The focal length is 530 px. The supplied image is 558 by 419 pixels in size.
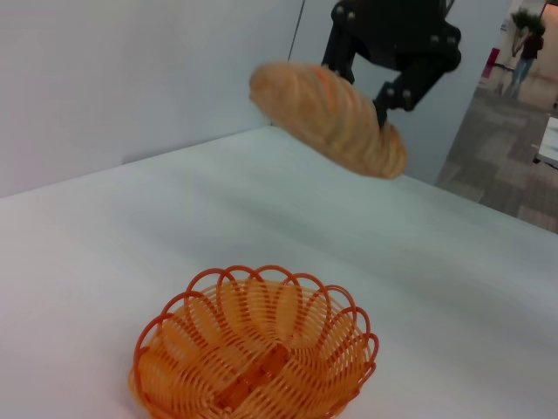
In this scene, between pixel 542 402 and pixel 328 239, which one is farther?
pixel 328 239

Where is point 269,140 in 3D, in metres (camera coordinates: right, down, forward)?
(-0.006, -0.118, 0.881)

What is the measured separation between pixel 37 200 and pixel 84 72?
0.13 meters

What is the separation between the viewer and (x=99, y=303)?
39.4 cm

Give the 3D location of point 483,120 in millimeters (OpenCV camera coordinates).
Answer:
(2022, -887, 5154)

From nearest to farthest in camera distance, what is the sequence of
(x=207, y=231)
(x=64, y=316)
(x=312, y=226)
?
(x=64, y=316)
(x=207, y=231)
(x=312, y=226)

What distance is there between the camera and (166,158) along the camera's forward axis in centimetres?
69.3

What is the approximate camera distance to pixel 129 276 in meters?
0.43

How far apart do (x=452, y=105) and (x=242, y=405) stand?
2.852ft

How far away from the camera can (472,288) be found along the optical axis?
0.56m

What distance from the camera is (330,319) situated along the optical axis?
1.309 feet

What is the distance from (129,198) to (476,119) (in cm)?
507.4

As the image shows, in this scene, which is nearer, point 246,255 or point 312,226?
point 246,255

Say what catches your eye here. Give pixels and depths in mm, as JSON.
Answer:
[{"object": "carpeted floor", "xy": [510, 167], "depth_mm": 3834}]

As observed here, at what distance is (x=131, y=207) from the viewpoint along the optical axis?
1.787 feet

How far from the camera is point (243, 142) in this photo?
0.84m

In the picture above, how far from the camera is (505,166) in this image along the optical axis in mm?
3827

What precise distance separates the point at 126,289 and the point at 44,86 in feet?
0.70
